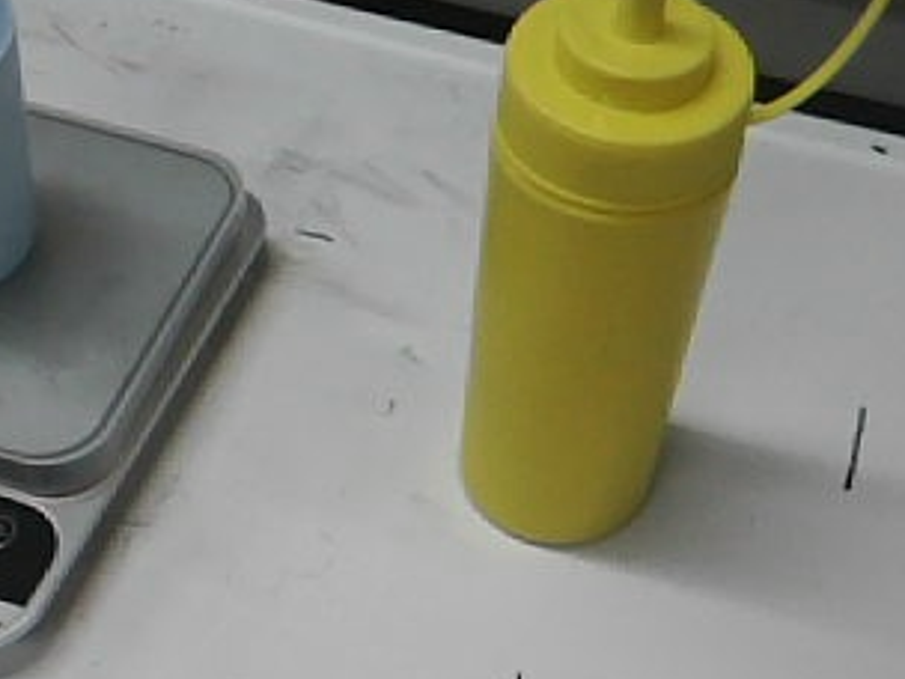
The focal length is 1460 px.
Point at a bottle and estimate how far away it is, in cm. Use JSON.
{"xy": [629, 81], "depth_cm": 33.2}
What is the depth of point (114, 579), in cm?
45.1
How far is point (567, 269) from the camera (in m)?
0.361
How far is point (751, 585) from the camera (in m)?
0.462
